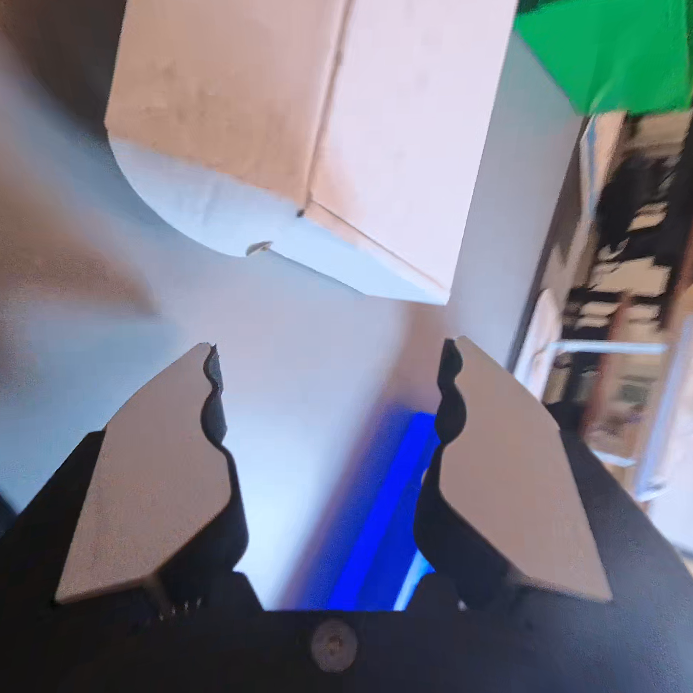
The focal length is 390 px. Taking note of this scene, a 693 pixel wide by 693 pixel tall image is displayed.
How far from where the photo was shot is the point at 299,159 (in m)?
0.111

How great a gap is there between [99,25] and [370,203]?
0.091m

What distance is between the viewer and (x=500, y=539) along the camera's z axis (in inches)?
2.56

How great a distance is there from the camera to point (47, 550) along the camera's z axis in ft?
0.199

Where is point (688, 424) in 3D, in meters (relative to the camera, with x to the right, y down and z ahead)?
(0.365, 0.086, 0.429)

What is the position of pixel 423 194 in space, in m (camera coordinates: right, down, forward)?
(0.030, -0.059, 0.160)

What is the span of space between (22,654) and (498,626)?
63 millimetres

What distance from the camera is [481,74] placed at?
7.03 inches

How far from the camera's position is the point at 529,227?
17.41 inches

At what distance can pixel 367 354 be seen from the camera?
245mm

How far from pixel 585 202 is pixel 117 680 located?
0.733 m

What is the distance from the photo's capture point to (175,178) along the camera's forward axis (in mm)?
105

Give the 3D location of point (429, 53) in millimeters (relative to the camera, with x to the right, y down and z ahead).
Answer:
(29, -103, 147)

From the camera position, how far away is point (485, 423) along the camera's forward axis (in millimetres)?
91

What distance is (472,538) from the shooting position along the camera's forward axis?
65 mm

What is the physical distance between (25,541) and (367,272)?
0.137 metres

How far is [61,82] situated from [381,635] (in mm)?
149
